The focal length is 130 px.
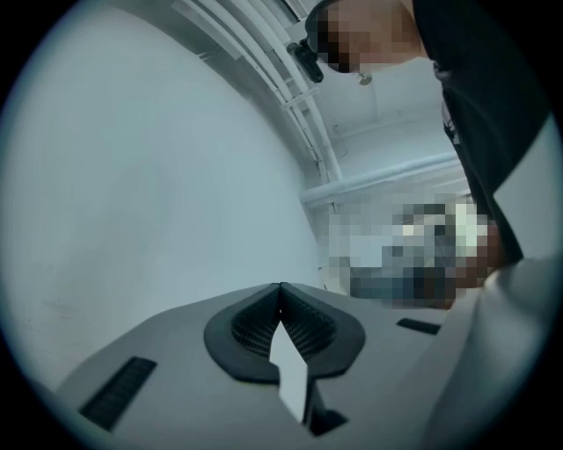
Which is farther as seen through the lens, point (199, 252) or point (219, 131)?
point (219, 131)

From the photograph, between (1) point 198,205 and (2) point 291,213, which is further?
(2) point 291,213

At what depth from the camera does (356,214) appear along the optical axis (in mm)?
1614

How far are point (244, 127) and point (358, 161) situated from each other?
1.54 meters

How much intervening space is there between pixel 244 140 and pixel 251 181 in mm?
329

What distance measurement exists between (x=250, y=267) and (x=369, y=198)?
1728 millimetres

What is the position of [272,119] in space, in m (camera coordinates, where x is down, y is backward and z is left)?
(-1.248, -1.327, 0.113)

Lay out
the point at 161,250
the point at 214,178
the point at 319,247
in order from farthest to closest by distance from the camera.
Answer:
1. the point at 319,247
2. the point at 214,178
3. the point at 161,250

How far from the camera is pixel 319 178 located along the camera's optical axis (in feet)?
5.93

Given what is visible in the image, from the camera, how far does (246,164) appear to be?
2.666ft

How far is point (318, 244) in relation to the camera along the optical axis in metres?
1.78

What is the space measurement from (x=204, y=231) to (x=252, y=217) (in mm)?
330

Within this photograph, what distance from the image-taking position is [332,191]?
55.45 inches

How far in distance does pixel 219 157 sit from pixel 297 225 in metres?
0.95

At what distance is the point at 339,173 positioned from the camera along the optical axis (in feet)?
4.51

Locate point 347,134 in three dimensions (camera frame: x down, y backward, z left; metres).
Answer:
(-1.436, -1.743, -1.034)

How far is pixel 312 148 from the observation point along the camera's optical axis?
5.262 feet

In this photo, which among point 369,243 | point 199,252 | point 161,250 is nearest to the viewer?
point 161,250

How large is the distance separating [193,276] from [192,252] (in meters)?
0.09

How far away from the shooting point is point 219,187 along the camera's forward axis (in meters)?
0.60

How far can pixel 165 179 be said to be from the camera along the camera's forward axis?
37.5 cm

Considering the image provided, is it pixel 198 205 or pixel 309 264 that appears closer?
pixel 198 205

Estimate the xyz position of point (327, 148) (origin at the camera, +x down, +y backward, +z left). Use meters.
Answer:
(-0.970, -1.521, -0.589)
